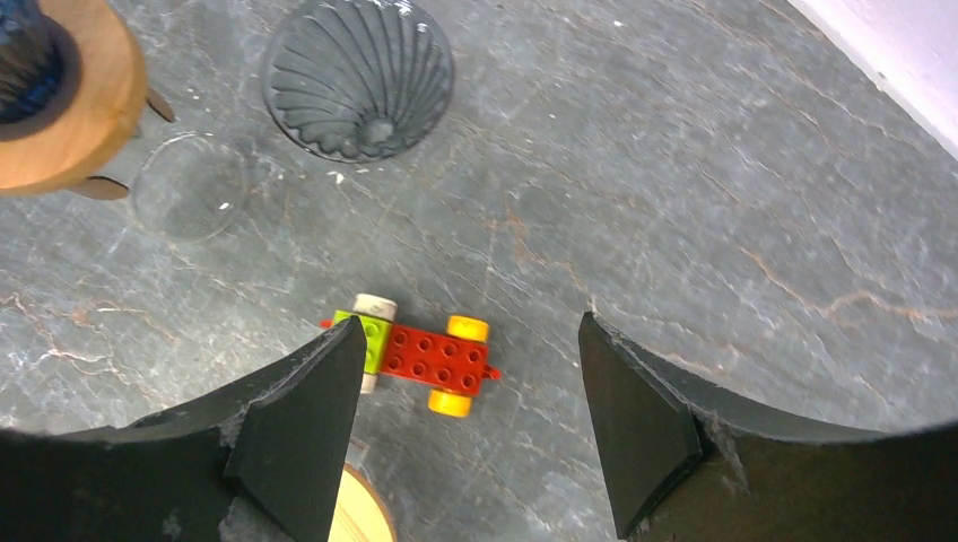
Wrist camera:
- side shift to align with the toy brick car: 2 cm to the left.
